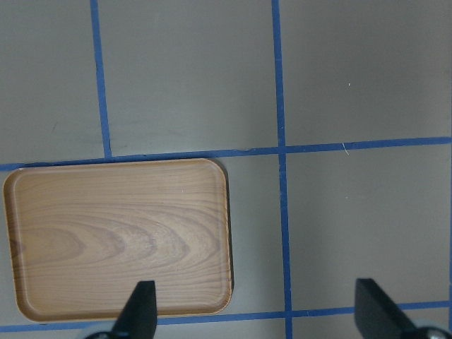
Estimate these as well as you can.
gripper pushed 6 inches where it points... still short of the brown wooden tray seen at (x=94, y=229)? Yes.
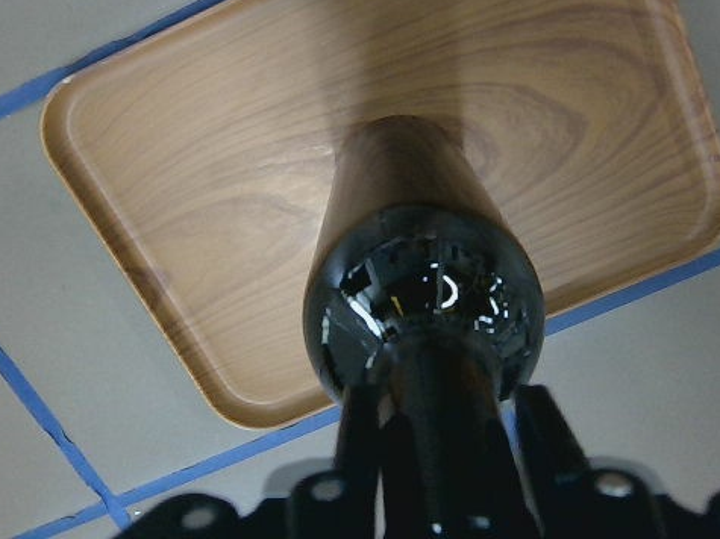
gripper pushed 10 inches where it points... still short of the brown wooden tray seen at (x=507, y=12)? No.
